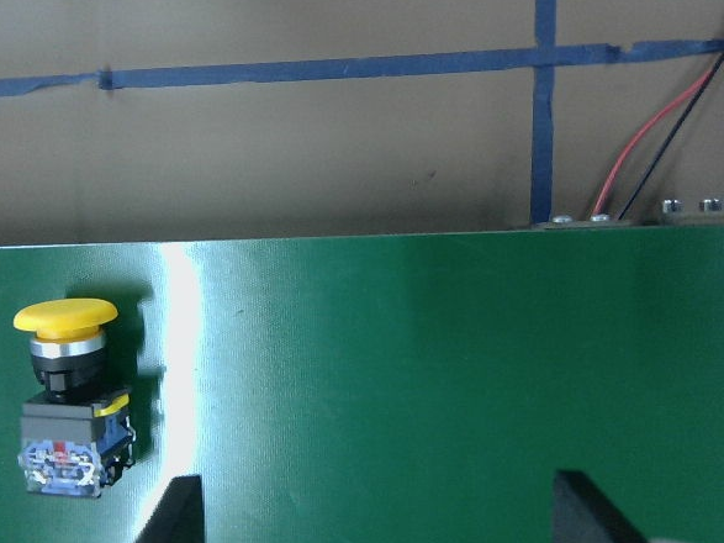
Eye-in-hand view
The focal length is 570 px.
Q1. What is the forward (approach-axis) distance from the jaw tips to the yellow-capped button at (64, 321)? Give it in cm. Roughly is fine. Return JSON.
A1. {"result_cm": 8}

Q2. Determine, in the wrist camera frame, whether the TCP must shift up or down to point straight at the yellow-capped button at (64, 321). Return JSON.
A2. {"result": "up"}

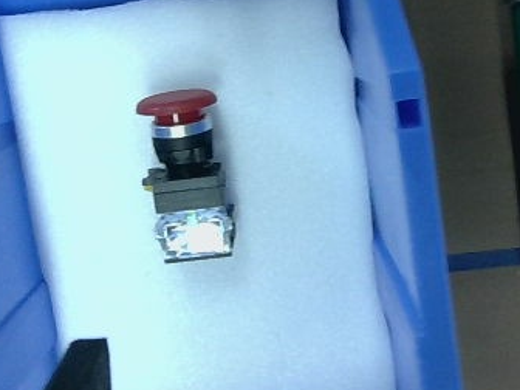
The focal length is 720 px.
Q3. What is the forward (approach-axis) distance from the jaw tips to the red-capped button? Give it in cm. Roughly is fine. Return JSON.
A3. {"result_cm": 17}

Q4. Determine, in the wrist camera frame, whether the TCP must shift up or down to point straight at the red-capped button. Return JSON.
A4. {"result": "up"}

